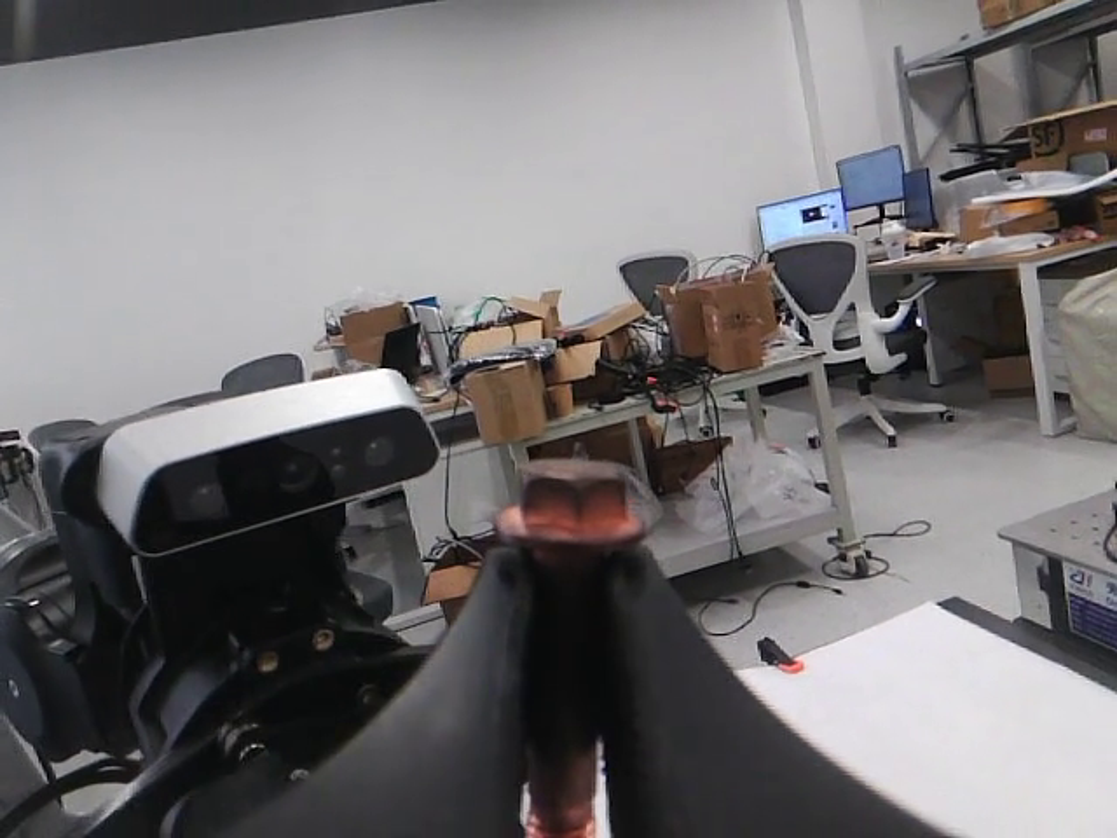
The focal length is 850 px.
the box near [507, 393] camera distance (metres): 2.30
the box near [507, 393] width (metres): 0.19
